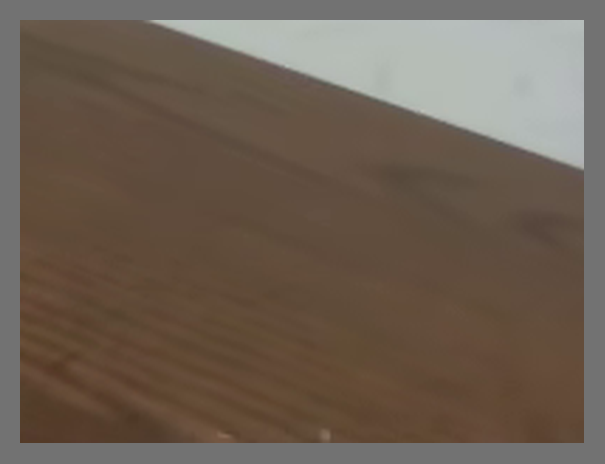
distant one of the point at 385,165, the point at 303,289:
the point at 385,165
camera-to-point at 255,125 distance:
0.552m
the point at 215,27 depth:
0.632m
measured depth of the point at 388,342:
0.406m
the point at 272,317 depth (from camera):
0.401m
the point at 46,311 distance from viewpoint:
0.368m
